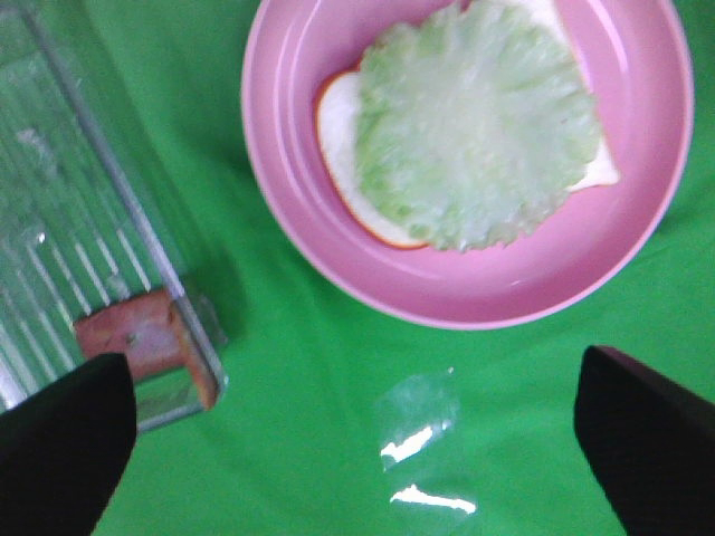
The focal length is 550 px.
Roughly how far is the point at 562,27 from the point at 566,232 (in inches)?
3.92

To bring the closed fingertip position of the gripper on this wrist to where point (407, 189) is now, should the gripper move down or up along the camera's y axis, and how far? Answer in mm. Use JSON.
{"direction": "up", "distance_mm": 57}

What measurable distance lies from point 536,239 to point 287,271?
0.429 feet

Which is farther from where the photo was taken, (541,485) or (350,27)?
(541,485)

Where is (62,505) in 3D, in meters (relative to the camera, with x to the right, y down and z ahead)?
(-0.049, 0.044, 0.093)

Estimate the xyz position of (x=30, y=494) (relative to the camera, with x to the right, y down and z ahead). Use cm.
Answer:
(-4.9, 3.8, 8.4)

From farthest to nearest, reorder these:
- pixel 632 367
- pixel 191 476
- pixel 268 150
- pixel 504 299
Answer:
1. pixel 191 476
2. pixel 504 299
3. pixel 268 150
4. pixel 632 367

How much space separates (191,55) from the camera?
26.6cm

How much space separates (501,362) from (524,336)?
0.063ft

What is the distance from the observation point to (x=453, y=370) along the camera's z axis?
30.6cm

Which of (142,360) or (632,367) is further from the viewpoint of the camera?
(142,360)

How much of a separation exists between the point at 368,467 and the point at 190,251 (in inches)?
6.15

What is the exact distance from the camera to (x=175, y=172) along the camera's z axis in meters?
0.275

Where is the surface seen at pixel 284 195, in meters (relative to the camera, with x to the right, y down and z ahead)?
(-0.033, -0.022, 0.257)

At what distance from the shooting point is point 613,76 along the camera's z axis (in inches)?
10.84

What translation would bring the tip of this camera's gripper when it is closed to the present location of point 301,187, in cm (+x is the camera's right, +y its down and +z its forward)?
(-2.6, -5.9, 14.6)

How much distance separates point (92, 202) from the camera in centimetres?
27.4

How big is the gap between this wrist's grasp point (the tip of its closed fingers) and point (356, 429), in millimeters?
202

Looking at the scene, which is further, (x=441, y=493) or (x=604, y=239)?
(x=441, y=493)

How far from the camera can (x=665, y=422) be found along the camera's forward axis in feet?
0.301

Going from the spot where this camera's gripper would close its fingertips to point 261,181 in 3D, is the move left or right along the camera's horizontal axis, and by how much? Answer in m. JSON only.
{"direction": "left", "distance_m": 0.042}

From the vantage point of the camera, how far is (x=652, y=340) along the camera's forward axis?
312mm

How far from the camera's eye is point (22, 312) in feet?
0.925

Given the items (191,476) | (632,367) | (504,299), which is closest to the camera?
(632,367)

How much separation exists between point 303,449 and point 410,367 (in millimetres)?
75

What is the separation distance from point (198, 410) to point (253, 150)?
120mm

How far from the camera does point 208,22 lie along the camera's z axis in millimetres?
264
